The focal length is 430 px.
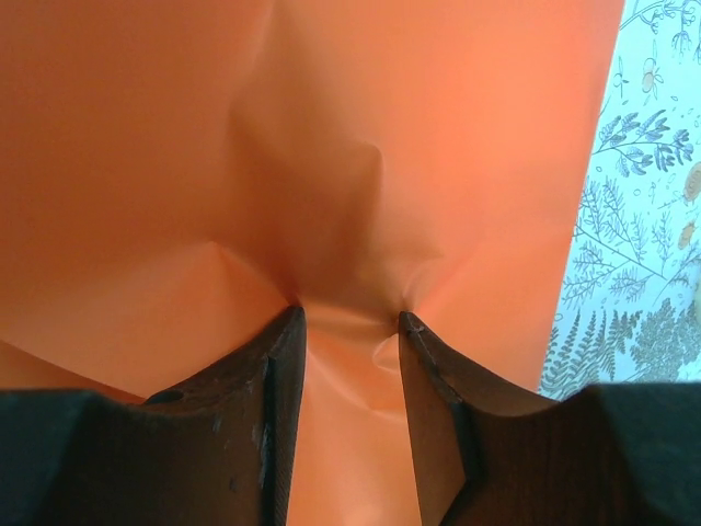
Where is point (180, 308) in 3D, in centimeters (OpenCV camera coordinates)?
(-5.1, 1.4, 13.3)

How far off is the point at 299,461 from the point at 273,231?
0.091m

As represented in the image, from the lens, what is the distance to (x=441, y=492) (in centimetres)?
7.1

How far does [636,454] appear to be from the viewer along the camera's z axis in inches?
1.20

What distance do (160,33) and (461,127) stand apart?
10.5 centimetres

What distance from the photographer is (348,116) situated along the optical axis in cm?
13.5

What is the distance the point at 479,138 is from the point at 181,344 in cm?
13.1

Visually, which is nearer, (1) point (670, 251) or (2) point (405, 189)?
(2) point (405, 189)

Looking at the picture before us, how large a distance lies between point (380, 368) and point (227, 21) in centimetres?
12.9

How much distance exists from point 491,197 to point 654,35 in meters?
0.143

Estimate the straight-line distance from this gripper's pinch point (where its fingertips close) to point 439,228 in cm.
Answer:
5.0

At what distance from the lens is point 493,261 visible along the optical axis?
0.185m

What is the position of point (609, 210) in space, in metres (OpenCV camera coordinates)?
(0.151, -0.030, 0.243)

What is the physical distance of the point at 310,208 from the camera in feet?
0.460

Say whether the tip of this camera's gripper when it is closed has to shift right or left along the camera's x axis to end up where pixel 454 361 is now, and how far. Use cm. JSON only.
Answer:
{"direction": "right", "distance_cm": 2.3}

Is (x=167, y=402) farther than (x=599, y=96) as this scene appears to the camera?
No

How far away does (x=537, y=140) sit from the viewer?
0.593 feet

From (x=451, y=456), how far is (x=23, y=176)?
0.116m

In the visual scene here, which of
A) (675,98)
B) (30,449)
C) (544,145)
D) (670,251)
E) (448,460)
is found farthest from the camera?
(670,251)

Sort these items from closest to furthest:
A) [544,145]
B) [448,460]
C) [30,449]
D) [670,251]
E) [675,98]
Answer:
[30,449] → [448,460] → [544,145] → [675,98] → [670,251]

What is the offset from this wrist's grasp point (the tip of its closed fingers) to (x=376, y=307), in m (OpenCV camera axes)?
(0.010, -0.003, 0.009)

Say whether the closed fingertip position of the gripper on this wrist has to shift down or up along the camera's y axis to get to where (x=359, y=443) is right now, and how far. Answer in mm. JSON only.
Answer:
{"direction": "down", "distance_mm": 56}

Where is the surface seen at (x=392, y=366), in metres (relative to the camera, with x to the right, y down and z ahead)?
(0.019, 0.041, 0.172)

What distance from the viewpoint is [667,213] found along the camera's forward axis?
280 millimetres

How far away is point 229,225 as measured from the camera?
133 mm

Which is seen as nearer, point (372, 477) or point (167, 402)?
point (167, 402)

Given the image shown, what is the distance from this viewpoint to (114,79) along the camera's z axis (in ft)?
0.357
